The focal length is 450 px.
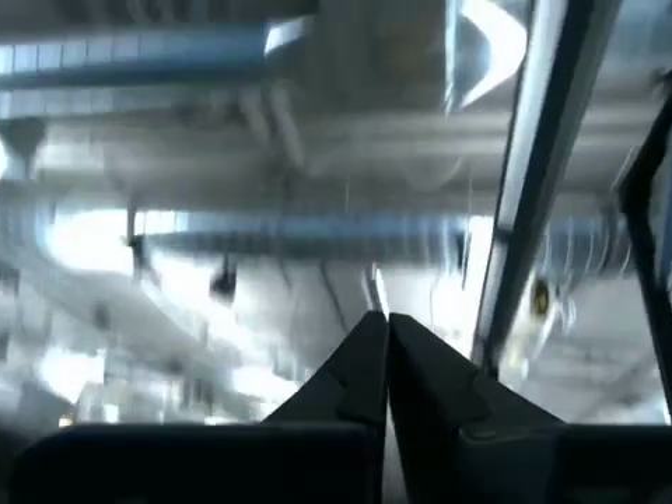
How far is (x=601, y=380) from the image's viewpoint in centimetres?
336.8

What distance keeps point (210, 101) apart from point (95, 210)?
4.297 feet

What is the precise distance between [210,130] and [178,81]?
0.980 feet

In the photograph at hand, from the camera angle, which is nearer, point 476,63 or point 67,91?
point 476,63

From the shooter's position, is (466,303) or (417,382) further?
(466,303)

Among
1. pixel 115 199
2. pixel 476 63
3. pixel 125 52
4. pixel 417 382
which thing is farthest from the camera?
pixel 115 199

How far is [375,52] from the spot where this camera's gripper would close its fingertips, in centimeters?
203.4

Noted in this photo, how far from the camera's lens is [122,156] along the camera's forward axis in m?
2.696

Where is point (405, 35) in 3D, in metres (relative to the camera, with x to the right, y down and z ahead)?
(0.286, -0.890, 1.856)

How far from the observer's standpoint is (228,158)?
2.586m

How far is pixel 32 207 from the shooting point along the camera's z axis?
122.51 inches

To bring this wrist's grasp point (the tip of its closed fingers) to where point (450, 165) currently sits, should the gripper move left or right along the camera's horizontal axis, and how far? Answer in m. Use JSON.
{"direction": "right", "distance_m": 0.582}

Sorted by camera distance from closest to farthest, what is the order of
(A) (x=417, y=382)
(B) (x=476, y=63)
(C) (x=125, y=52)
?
(A) (x=417, y=382), (B) (x=476, y=63), (C) (x=125, y=52)

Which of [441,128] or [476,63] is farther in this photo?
[441,128]

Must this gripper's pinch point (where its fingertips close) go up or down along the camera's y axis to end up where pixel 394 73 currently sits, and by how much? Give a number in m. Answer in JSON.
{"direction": "up", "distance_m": 0.812}

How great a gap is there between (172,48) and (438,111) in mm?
1266

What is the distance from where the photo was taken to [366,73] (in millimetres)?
2030

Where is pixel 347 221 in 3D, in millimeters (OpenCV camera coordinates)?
(75, -182, 2766)

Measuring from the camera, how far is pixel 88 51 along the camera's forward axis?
221.0cm

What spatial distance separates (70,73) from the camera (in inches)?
91.12

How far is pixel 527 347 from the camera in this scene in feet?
10.490

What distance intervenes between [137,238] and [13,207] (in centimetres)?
84.4

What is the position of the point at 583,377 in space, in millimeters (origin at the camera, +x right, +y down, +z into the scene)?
(1890, 958, 3368)

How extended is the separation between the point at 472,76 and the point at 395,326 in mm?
2073

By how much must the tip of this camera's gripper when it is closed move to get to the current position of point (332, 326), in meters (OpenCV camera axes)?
(-0.039, 0.568, 3.455)

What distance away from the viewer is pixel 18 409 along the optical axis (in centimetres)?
387.0

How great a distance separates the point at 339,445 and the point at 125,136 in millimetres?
2890
